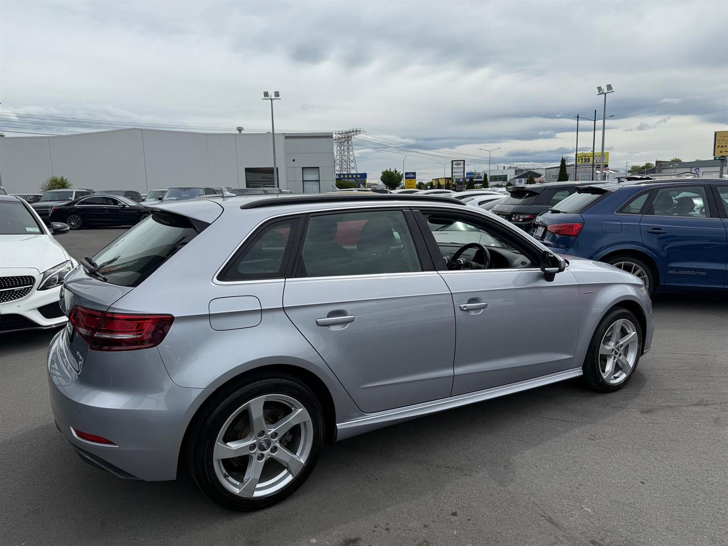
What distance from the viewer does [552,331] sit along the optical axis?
375 cm

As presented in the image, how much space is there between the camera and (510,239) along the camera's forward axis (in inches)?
148

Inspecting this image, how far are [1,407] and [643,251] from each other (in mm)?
7056

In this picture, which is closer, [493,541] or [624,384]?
[493,541]

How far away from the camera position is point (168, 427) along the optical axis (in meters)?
2.48

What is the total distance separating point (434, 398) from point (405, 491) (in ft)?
1.98

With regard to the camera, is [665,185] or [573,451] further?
[665,185]

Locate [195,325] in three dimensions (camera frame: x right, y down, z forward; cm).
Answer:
(-81, 25, 252)

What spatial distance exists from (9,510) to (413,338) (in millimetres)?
2360

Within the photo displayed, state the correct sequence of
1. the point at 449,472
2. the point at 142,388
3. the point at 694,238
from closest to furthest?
1. the point at 142,388
2. the point at 449,472
3. the point at 694,238

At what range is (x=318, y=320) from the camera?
2.79 m

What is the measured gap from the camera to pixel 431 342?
319 centimetres

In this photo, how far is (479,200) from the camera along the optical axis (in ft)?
47.5

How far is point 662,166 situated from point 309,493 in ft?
297

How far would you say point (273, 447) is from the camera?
276cm

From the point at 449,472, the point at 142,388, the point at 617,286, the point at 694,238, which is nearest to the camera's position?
the point at 142,388

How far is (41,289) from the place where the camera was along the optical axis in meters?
5.45

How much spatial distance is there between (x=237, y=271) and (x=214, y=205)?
1.76ft

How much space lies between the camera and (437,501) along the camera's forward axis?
2.85m

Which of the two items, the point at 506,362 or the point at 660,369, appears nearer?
the point at 506,362

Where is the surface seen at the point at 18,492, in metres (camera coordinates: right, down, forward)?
(-1.94, 1.23, 2.95)

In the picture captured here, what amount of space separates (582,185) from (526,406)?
18.5 ft

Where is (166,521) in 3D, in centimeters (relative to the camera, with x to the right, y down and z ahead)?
(-102, 128, 270)
